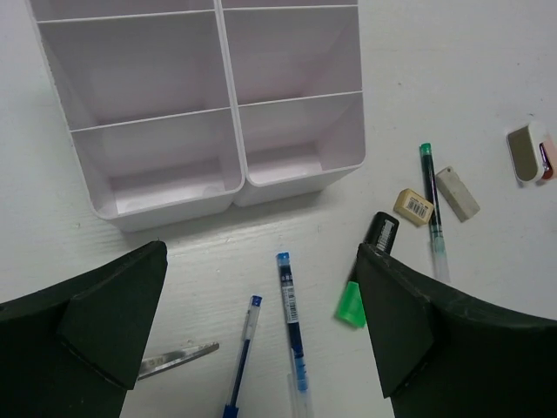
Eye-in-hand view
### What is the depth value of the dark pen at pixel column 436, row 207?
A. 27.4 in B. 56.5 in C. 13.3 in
C

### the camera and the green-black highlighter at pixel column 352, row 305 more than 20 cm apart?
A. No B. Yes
B

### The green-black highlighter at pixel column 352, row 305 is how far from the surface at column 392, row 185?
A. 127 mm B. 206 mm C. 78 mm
A

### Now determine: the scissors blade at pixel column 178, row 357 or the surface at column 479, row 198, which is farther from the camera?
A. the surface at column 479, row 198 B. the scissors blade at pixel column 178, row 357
A

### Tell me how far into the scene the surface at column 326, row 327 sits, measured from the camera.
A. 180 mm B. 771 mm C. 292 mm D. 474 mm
C

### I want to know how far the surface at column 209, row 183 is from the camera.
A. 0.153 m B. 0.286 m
B

